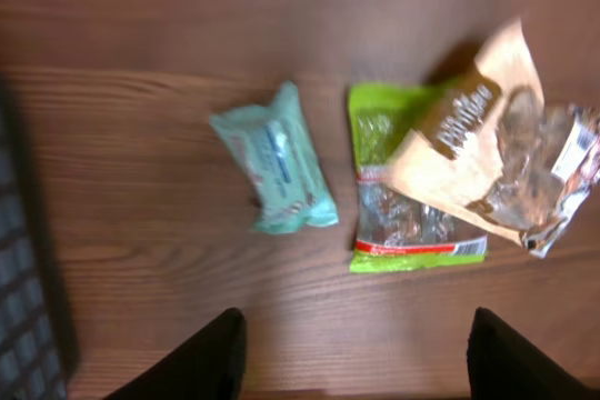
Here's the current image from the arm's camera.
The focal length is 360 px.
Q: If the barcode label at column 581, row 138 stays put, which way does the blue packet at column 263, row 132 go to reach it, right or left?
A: right
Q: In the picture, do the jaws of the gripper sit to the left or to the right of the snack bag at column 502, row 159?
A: left
